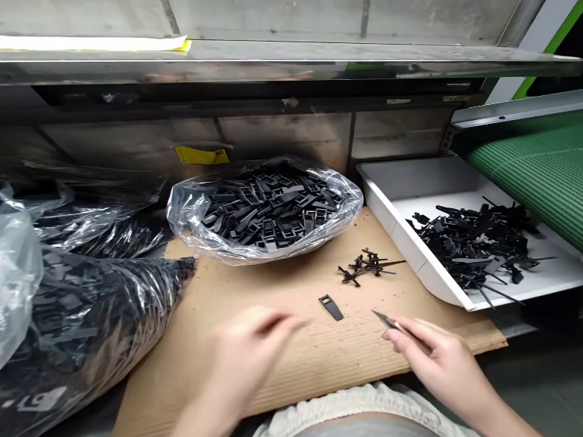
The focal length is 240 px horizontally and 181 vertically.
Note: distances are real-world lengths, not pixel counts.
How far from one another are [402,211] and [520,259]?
274 millimetres

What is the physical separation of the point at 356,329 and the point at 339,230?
216 millimetres

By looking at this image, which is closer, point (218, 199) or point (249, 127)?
point (218, 199)

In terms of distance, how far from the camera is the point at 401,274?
17.03 inches

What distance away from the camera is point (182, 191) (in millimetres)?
444

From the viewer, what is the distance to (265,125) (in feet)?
1.623

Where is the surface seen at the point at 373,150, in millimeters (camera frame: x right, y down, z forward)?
(201, -220, 566)

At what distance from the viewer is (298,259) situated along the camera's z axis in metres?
0.508

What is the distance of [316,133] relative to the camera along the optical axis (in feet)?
1.675

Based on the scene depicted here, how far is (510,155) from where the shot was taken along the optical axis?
15.33 inches

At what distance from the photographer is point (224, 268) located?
0.498 m

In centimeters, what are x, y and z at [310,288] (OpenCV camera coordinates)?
(3.7, 17.0, 43.8)

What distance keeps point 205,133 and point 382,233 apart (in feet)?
1.464

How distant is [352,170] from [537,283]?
47.8cm

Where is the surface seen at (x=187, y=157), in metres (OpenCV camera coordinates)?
(-0.193, -0.155, 0.510)

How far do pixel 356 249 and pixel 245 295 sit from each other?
0.812ft

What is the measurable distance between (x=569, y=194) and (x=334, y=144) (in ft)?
1.511

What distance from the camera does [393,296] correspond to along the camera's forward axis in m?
0.400

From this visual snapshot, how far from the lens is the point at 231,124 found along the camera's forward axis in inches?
19.31
